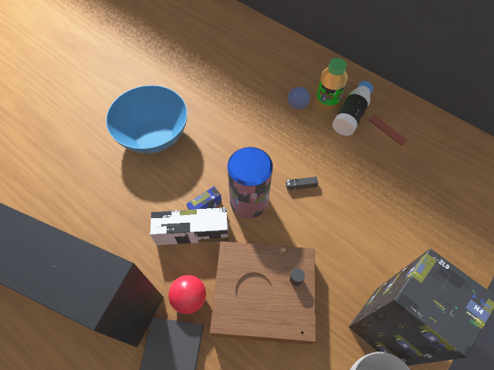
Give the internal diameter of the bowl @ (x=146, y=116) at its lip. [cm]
about 13.8 centimetres

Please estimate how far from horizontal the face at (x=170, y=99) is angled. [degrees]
about 65 degrees

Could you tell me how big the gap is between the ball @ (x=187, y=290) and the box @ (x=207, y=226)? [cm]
about 6.0 centimetres

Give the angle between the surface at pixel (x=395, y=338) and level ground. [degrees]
about 90 degrees

